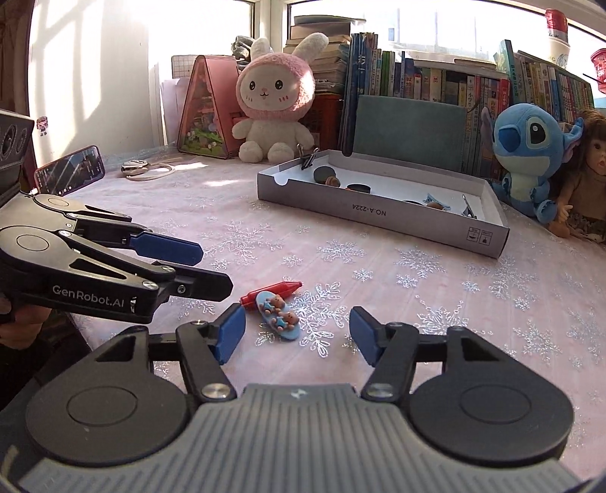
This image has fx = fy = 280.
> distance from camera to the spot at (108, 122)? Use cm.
50.5 centimeters
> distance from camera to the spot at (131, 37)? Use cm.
45.3 centimeters
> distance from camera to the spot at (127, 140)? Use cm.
56.0 centimeters
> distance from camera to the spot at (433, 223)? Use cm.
26.5 centimeters
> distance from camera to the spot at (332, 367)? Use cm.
15.0 centimeters
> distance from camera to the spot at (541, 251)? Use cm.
25.8 centimeters
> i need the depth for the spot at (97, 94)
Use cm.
45.5 centimeters
